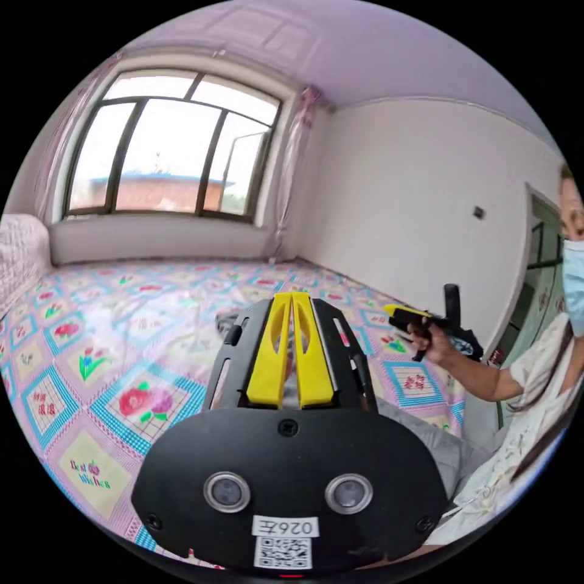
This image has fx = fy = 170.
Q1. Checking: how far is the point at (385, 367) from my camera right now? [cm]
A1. 58.5 centimetres

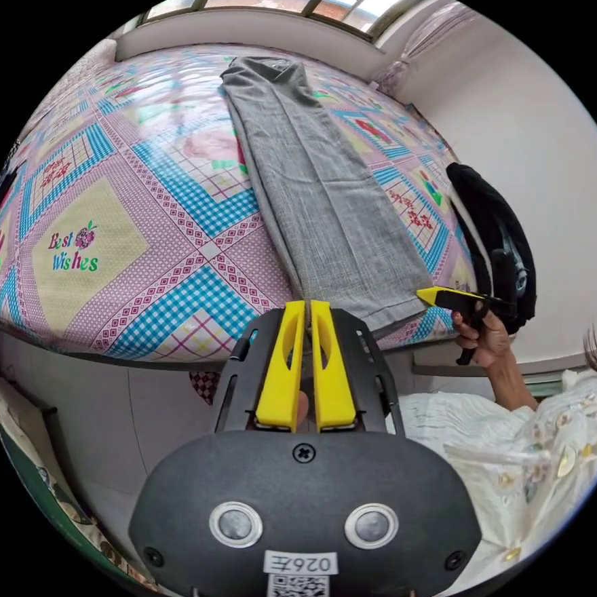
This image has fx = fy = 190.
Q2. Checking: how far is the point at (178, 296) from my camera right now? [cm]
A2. 14.0 centimetres

